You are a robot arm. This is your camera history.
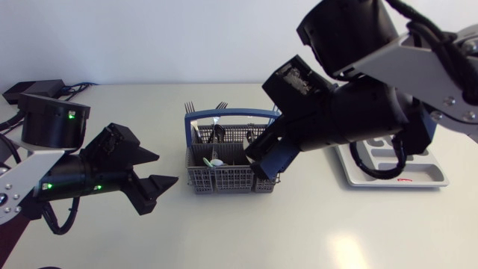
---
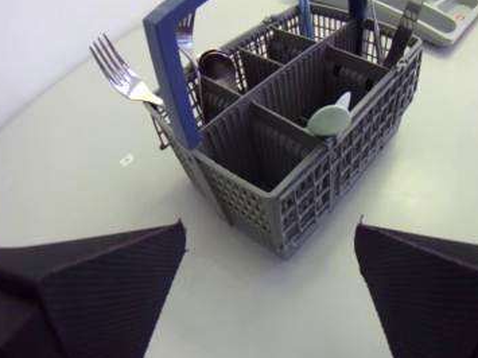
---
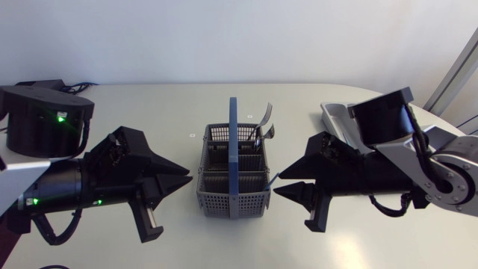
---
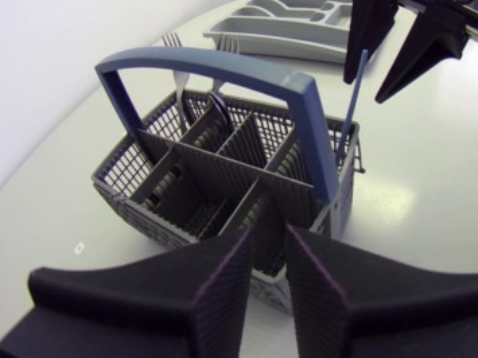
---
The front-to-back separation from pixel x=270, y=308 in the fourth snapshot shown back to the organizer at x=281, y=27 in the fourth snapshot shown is eleven inches.
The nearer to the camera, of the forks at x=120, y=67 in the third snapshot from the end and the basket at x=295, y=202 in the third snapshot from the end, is the basket.
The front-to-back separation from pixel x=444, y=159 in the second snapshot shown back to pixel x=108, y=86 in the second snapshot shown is nine inches.
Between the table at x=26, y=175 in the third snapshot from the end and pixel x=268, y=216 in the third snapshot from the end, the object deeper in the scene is the table at x=26, y=175 in the third snapshot from the end.
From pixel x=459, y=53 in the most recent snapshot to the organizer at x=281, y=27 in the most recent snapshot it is eighteen inches.
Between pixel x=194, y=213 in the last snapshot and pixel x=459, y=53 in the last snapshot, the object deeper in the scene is pixel x=194, y=213 in the last snapshot.
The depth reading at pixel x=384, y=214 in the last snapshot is twelve inches.
